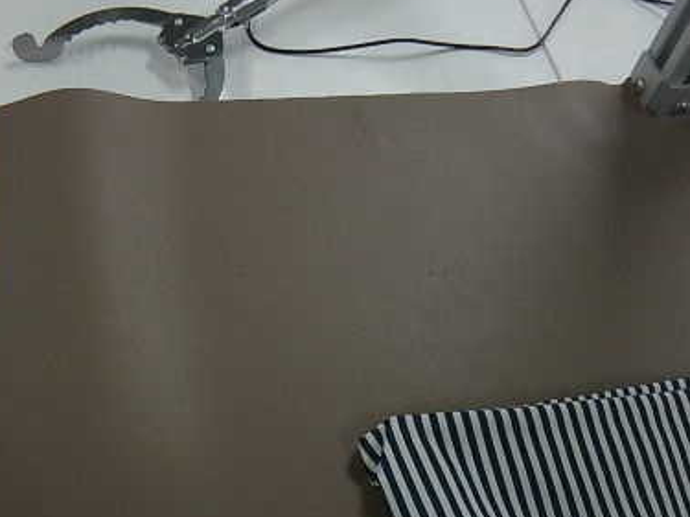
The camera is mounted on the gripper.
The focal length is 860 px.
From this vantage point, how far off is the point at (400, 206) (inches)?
17.3
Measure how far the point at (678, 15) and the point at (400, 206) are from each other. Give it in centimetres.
18.7
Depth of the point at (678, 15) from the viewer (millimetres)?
473
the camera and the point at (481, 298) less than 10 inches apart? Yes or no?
No
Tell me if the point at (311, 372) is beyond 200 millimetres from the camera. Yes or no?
Yes
